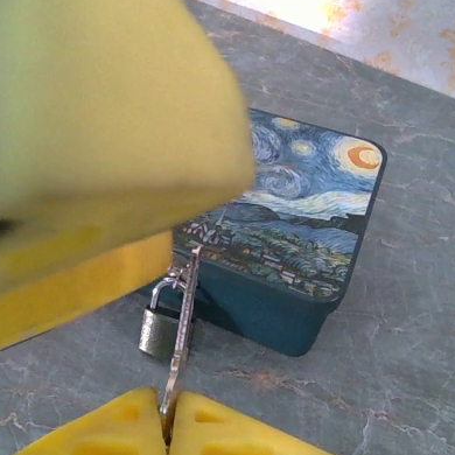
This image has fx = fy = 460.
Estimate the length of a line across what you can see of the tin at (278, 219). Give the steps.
True span ≈ 14.2 cm
Endpoints: (231, 330), (318, 126)
Span in the image = √((318 − 231)² + (330 − 126)²) = 222 px
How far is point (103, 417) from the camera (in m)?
0.079
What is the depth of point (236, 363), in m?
0.282
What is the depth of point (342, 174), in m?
0.271
